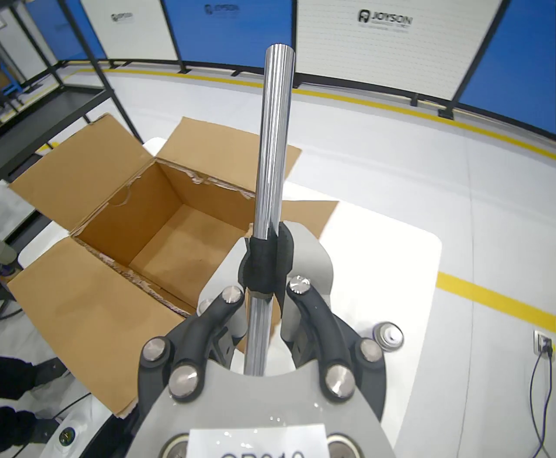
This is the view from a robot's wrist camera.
Need the farther of the metal rod at pixel (274, 130) and the spot at (498, 138) from the camera. Format: JSON
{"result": "spot at (498, 138)"}
hey which is further back, the spot at (482, 314) or the spot at (467, 112)
Format: JSON
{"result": "spot at (467, 112)"}
How far is the spot at (236, 162) from where the picture was taken, in centimeters? Round it. Format: JSON
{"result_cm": 41}
